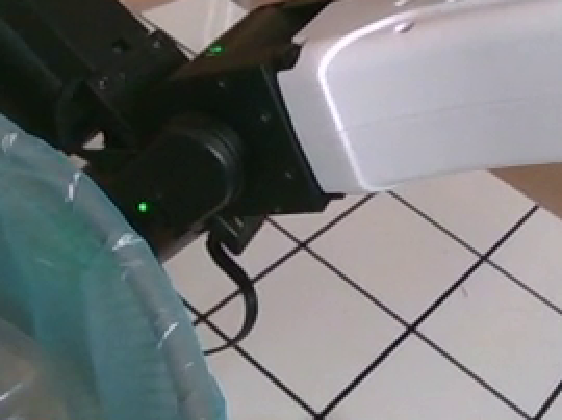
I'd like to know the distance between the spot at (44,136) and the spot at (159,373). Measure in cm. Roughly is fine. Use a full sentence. From the spot at (44,136) to the spot at (159,373) it is 17 cm.
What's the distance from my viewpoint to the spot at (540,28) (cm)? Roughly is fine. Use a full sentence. From the viewpoint of this photo, the spot at (540,28) is 22 cm away.
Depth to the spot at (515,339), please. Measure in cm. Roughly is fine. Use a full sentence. The range from the camera to the spot at (515,339) is 57 cm.
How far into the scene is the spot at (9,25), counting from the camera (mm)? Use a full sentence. Looking through the camera, the spot at (9,25) is about 313 mm away.
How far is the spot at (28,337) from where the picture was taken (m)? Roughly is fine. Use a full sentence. The z-distance from the camera to the spot at (28,337) is 0.23 m.
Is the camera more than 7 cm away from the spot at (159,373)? Yes.
